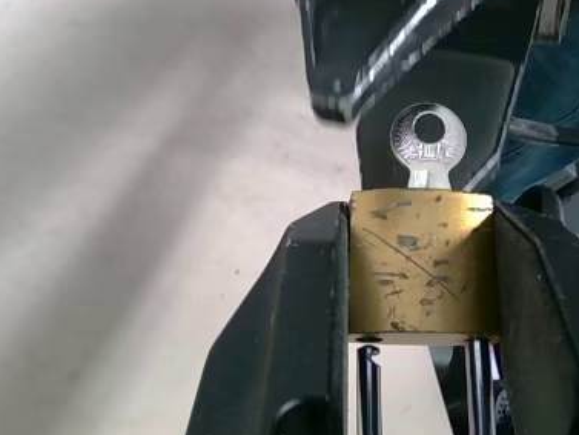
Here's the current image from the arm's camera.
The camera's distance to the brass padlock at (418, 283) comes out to 90 millimetres.
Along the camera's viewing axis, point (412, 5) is 68 millimetres out.
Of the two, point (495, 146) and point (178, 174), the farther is point (178, 174).
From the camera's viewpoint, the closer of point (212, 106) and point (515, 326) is point (515, 326).
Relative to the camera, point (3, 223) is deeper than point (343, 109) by 116 millimetres.
